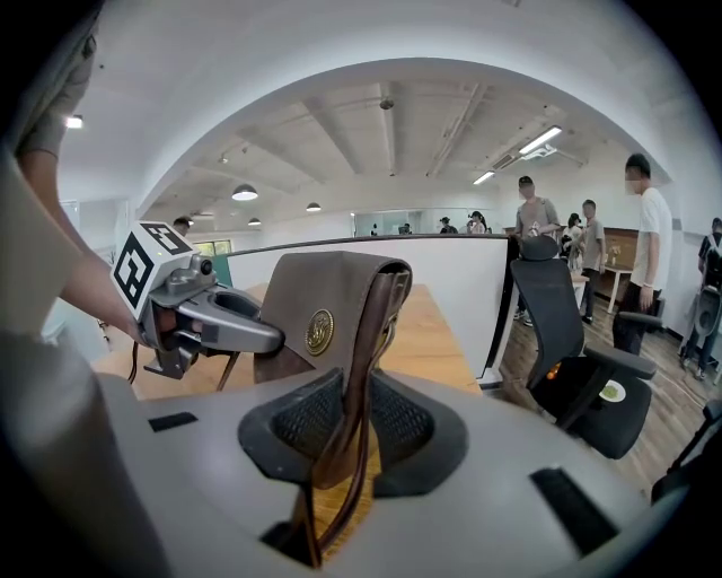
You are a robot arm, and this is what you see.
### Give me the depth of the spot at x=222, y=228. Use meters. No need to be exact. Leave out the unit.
4.8

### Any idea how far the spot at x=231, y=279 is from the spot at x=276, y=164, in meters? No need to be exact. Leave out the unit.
4.8

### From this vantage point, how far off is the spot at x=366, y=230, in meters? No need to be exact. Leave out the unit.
6.1

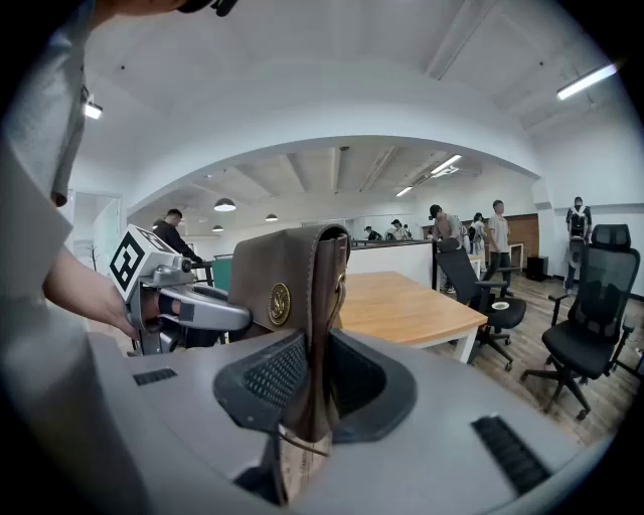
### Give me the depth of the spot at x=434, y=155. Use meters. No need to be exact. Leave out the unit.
3.4

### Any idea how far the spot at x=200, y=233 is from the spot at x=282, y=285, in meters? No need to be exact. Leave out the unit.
7.3

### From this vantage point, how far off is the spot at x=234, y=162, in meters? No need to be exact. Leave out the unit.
1.5

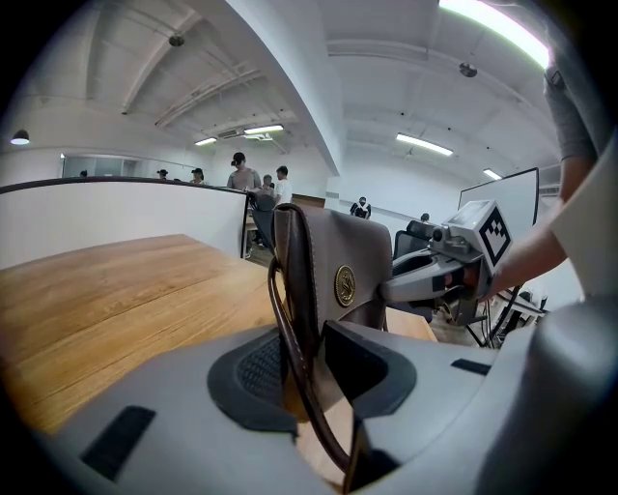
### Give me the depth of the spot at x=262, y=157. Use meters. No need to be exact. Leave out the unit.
4.6

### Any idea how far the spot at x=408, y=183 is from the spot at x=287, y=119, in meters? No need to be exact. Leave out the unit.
3.7

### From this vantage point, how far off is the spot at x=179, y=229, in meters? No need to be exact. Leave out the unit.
0.6

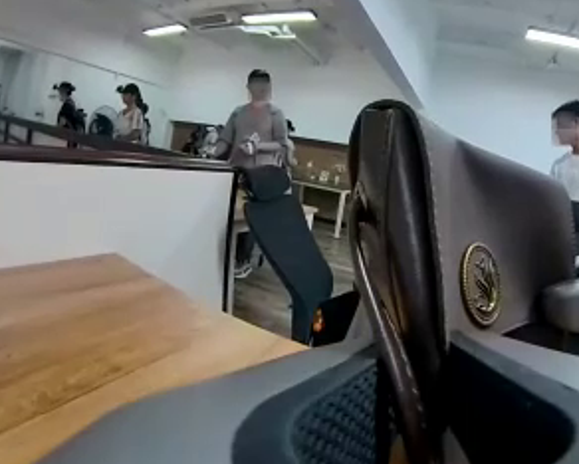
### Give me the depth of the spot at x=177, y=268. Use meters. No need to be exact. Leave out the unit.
1.1

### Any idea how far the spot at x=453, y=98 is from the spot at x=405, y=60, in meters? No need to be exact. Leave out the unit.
1.6

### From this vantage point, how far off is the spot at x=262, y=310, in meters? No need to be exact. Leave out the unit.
2.5

